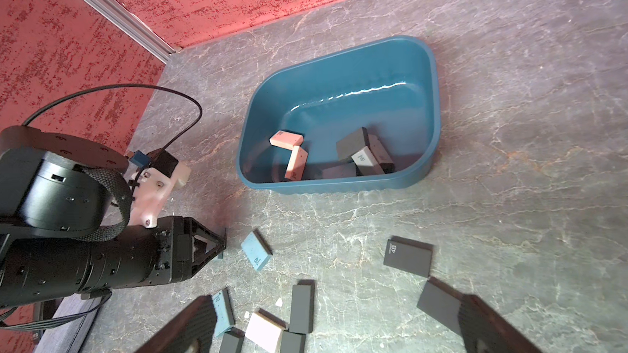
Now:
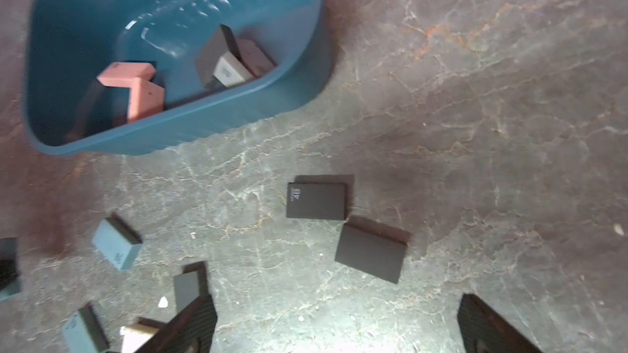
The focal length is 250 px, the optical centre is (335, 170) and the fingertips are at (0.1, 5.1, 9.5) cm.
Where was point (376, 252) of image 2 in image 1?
[451, 309]
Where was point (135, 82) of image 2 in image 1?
[295, 148]
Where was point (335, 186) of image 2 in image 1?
[424, 251]
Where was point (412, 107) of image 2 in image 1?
[491, 206]
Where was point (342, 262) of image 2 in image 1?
[422, 310]
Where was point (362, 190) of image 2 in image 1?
[444, 259]
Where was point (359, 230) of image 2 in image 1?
[439, 289]
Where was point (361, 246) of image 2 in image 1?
[440, 302]
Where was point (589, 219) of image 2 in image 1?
out of view
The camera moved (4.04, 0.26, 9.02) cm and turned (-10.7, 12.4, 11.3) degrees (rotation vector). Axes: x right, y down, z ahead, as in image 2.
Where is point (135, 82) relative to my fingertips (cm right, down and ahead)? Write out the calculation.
Match in image 1: (295, 148)
Lens distortion: small
Without the rotation = (295, 148) rotated by (10.7, -12.4, -11.3) degrees = (226, 112)
Shift in x = 226 - 135 = 91 px
Pixels from centre = 226 - 335 = -109 px
Depth = (focal length * move right - pixels from centre * move ahead) / shift = (250 * 4.04 - (-109) * 9.02) / 91 = (1010 - (-983.18)) / 91 = 1993.18 / 91 = 21.9 cm
Right of the camera ~ -17.6 cm
Down from the camera ~ -7.2 cm
Offset = (right, down, depth) - fingertips = (-17.6, -7.2, 21.9) - (0.1, 5.1, 9.5) = (-17.7, -12.3, 12.4) cm
Between the fingers? no
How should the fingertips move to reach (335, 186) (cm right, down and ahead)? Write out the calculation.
Match in image 1: (424, 251)
Lens distortion: small
Without the rotation = (424, 251) rotated by (10.7, -12.4, -11.3) degrees = (373, 187)
Shift in x = 373 - 335 = 38 px
Pixels from centre = 373 - 335 = 38 px
Depth = (focal length * move right - pixels from centre * move ahead) / shift = (250 * 4.04 - 38 * 9.02) / 38 = (1010 - 342.76) / 38 = 667.24 / 38 = 17.6 cm
Right of the camera = (x - centre x) * depth / focal length = (335 - 335) * 17.6 / 250 = 0.0 cm
Down from the camera = (y - centre y) * depth / focal length = (186 - 170) * 17.6 / 250 = 1.1 cm
Offset = (right, down, depth) - fingertips = (0.0, 1.1, 17.6) - (0.1, 5.1, 9.5) = (-0.1, -4.0, 8.1) cm
Between the fingers? no
